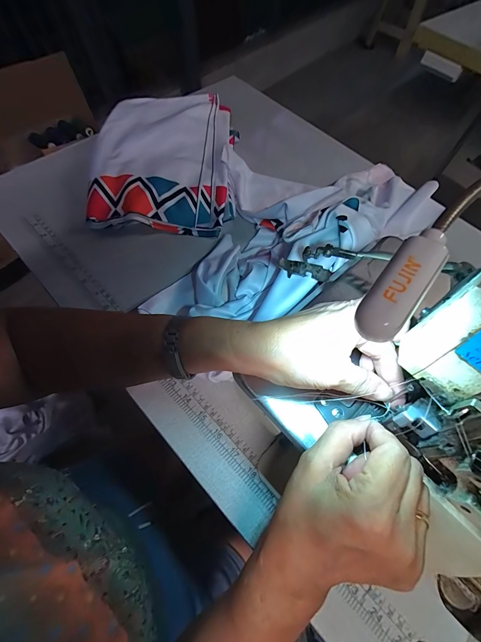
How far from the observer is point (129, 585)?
0.679ft

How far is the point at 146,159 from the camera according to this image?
434mm

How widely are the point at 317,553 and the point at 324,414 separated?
0.086m

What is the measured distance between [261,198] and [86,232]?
263 millimetres

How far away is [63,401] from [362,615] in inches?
24.21

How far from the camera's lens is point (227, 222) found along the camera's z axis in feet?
1.382

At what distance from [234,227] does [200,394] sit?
0.246 metres

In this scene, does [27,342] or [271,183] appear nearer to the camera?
[27,342]

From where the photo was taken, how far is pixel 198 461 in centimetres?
28.5

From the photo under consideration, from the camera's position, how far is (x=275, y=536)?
0.568ft

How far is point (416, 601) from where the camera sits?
234 millimetres

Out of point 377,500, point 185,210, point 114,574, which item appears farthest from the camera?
point 185,210

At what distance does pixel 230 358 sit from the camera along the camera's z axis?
7.27 inches

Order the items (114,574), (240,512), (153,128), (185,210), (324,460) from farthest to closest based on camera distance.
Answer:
(153,128) → (185,210) → (240,512) → (114,574) → (324,460)

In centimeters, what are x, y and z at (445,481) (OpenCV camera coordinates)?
(14.5, 11.4, 19.3)

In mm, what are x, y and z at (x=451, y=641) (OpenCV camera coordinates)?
(176, 267, 222)

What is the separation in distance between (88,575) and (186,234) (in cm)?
37.5

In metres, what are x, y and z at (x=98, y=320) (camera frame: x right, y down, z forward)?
(-0.109, 0.000, 0.227)

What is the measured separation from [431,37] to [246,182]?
0.841 metres

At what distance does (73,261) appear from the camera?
1.302 feet

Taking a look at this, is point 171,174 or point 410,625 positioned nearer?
point 410,625

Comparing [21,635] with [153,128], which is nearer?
[21,635]

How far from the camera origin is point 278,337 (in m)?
0.180
